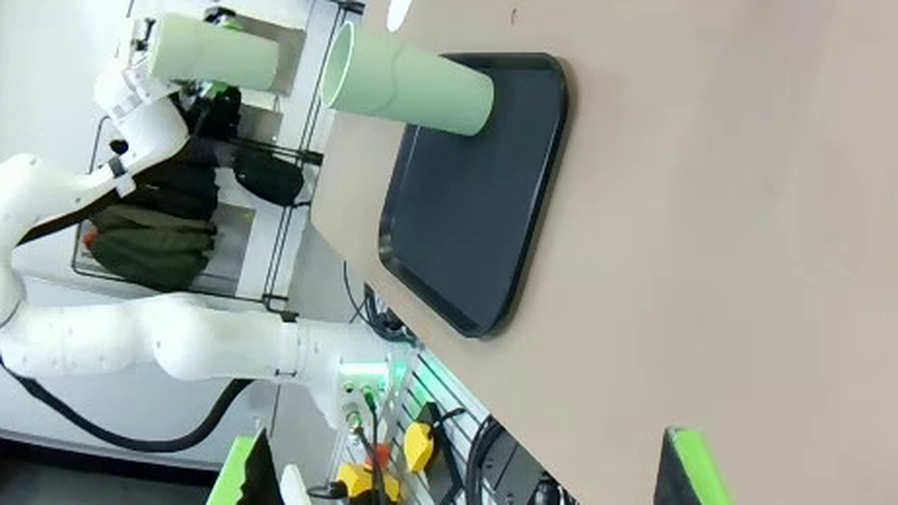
Query: is the mint cup at 376,74 thinner than 0.06 meters across
Answer yes or no.
Result: no
Query: how long the mint cup at 376,74 is?
Result: 0.171 meters
Query: Camera distance of the mint cup at 376,74?
Result: 0.628 meters
